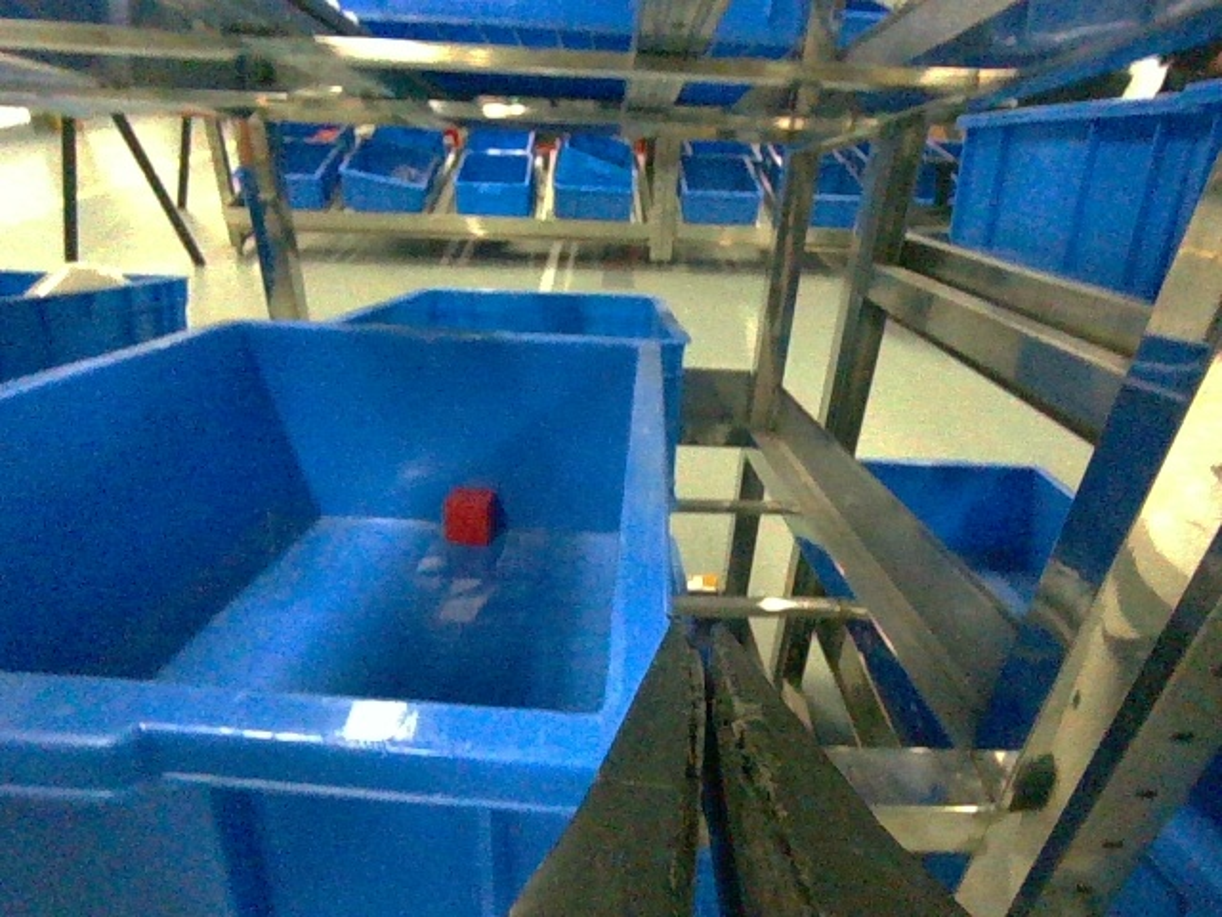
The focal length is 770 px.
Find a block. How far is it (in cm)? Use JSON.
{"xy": [472, 512], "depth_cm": 62.6}
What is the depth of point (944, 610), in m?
0.55
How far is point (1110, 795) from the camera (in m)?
0.45
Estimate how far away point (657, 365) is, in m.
0.54
